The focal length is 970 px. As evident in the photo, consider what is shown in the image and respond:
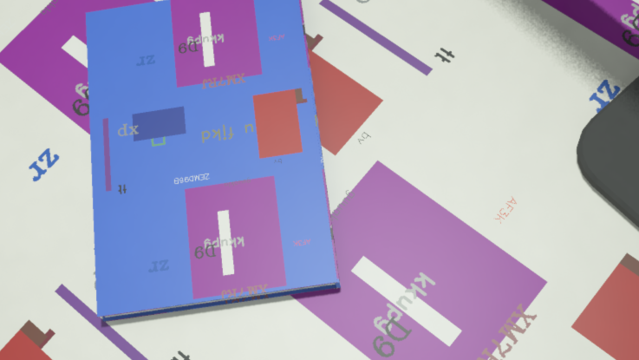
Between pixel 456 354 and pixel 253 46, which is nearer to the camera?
pixel 456 354

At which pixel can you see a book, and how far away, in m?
(205,153), 0.530 m

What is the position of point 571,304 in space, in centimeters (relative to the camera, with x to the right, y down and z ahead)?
(12.7, 6.3, 49.3)

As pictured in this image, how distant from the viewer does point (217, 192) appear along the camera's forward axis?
20.50 inches

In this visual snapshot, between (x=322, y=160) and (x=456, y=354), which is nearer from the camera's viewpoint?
(x=456, y=354)

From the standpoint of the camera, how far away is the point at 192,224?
1.690 ft

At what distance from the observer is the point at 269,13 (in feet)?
1.835

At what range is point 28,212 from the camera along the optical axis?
1.768ft

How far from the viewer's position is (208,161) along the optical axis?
0.528 metres

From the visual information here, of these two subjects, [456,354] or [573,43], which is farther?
[573,43]

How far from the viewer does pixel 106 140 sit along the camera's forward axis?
0.539 m

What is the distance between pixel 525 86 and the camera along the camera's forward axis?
1.772 feet

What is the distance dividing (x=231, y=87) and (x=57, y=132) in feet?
0.344

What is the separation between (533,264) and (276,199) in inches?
5.43

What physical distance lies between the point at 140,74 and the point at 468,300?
0.223 m

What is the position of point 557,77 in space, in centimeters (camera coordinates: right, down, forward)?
(13.1, -5.7, 54.0)

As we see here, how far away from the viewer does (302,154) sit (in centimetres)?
52.4

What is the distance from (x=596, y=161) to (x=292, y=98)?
0.542 feet
